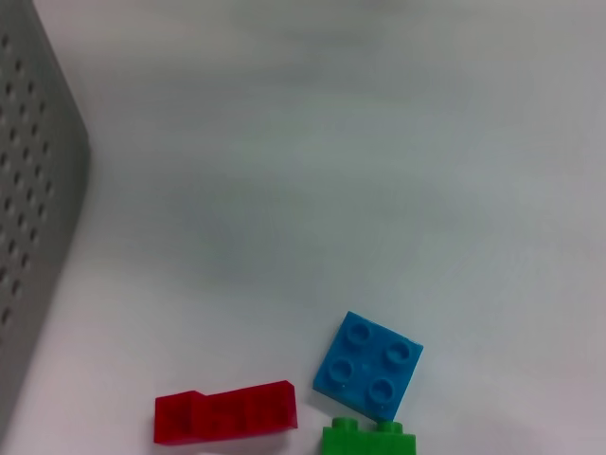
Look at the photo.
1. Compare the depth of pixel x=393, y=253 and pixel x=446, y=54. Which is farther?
Pixel x=446, y=54
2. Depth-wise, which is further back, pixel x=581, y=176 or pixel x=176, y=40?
Pixel x=176, y=40
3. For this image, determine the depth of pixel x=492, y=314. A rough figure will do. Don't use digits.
Twenty-three centimetres
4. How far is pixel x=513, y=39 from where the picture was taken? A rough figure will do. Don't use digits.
Thirty-one centimetres
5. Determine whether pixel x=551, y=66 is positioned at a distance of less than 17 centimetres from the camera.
No
